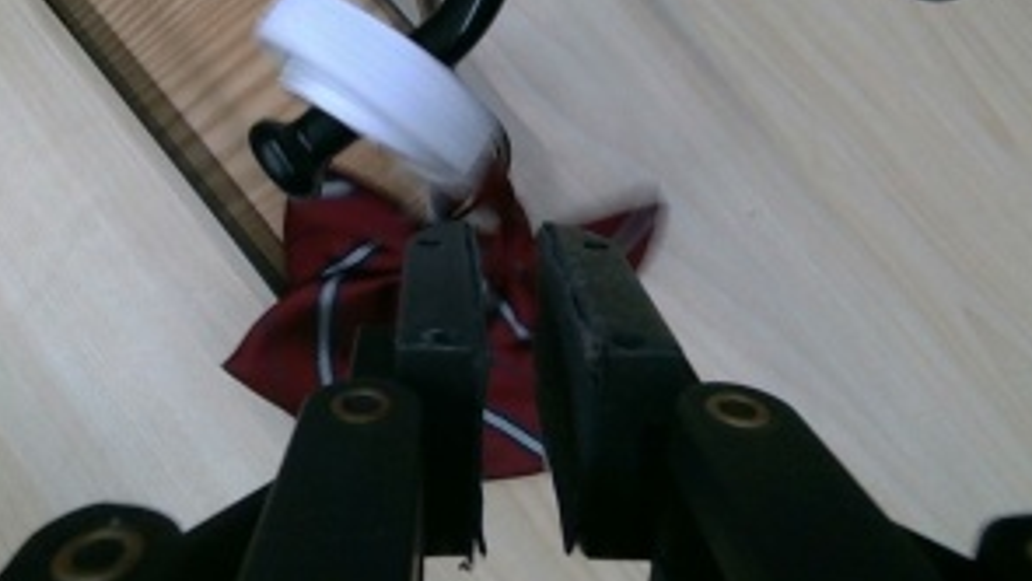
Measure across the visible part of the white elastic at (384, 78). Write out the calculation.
Real span ~ 1.4 cm
Endpoints: (352, 127), (408, 43)
Span in the image = sqrt((408 - 352)**2 + (127 - 43)**2) = 101 px
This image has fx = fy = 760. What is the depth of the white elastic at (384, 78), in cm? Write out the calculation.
Depth = focal length * real span / span in the image = 760 * 1.4 / 101 = 10.5 cm
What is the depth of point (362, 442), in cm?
6.5
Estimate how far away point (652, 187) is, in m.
0.294
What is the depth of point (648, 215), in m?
0.293
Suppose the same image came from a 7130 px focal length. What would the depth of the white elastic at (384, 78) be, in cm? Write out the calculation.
Depth = focal length * real span / span in the image = 7130 * 1.4 / 101 = 98.8 cm
